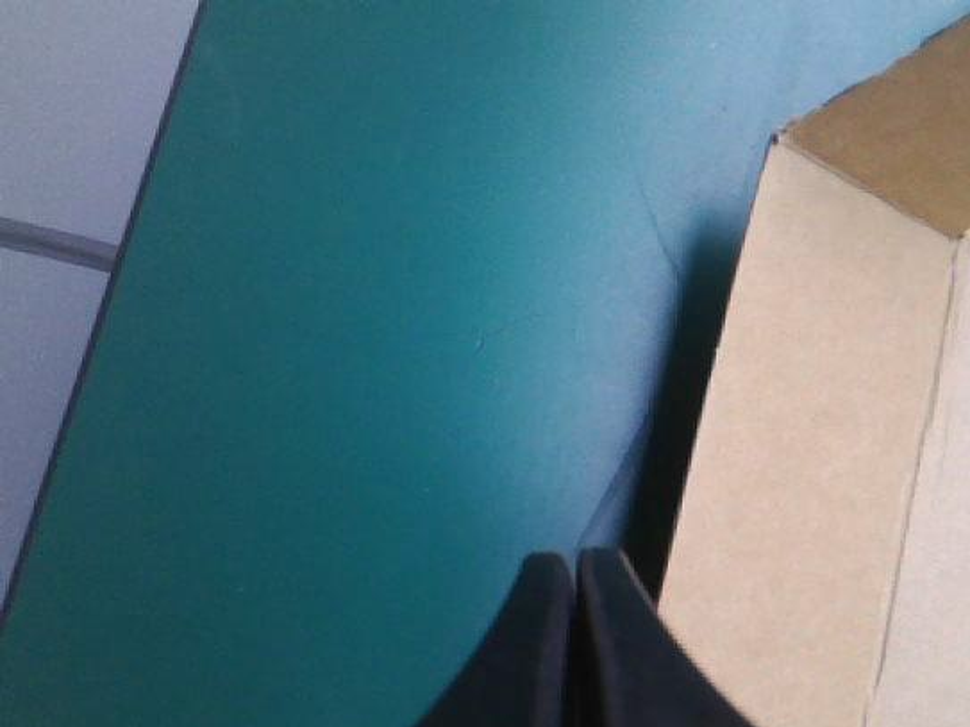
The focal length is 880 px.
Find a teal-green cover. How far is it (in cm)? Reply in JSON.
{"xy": [422, 222], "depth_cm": 29.5}
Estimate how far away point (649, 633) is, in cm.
9.3
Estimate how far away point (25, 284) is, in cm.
27.9
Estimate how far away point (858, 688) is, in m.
0.30
